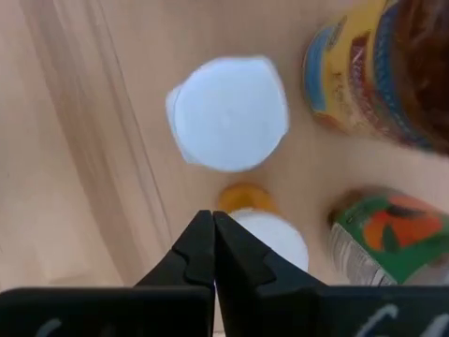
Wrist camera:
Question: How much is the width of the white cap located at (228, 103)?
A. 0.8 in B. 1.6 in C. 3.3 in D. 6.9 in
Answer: B.

